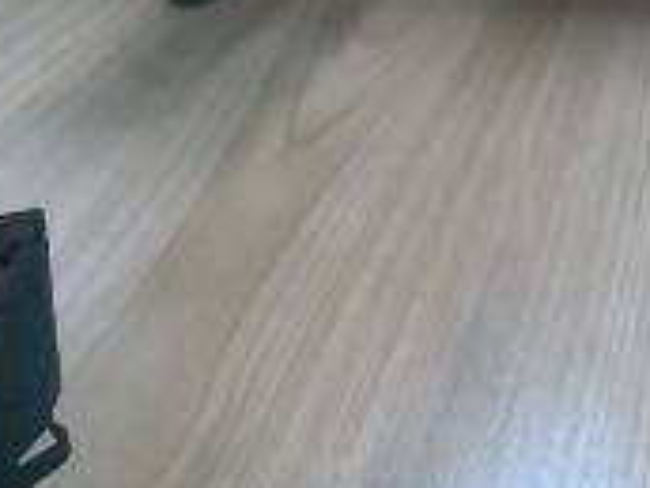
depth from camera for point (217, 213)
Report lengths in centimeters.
Depth: 17.1 cm.

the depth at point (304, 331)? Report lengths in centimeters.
Roughly 15.8 cm.

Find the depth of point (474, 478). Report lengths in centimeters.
Somewhere near 14.7 cm.

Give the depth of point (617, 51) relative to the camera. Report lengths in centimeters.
23.9 cm or so.

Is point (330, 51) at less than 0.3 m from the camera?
Yes

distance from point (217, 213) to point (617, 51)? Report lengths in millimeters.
Looks like 138 mm.

